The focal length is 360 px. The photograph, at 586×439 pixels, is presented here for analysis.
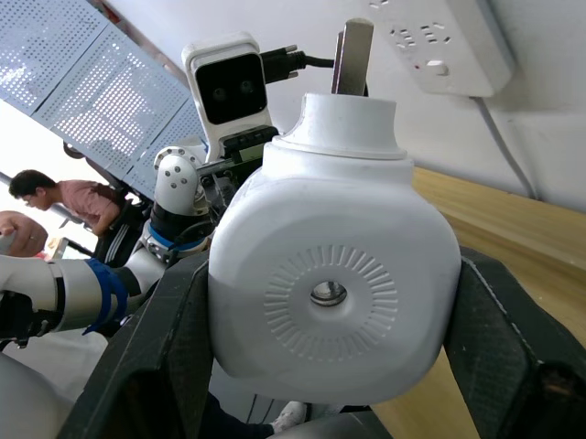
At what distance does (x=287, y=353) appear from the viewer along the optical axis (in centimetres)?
8.4

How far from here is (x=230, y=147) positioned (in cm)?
21.0

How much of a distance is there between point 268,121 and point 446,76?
15.8cm

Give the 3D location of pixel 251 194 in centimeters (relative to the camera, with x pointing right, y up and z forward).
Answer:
(-1.0, 0.5, 7.7)

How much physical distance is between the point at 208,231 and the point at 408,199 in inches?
12.50

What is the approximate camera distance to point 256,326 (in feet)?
0.266

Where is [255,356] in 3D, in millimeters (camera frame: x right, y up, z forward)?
(-9, -33, 83)

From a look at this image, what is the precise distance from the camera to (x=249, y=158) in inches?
8.40

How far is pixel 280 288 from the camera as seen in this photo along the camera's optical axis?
0.258 ft

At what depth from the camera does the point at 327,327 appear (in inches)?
3.25

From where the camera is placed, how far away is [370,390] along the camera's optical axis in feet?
0.281

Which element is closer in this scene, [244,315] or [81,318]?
[244,315]

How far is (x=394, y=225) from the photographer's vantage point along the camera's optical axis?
2.93 inches

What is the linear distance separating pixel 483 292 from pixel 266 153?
57 mm

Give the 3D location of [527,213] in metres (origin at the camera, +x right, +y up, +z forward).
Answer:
(0.239, 0.004, 0.365)

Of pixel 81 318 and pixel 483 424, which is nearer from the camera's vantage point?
pixel 483 424

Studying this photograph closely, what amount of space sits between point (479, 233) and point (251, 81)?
30.6 centimetres

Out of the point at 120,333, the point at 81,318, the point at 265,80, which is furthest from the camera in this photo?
the point at 81,318

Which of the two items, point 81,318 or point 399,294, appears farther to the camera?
point 81,318

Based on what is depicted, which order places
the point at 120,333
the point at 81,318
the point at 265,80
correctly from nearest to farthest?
the point at 120,333 < the point at 265,80 < the point at 81,318

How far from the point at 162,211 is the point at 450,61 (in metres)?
0.278

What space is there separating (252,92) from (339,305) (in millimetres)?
172

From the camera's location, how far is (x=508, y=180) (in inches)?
16.27
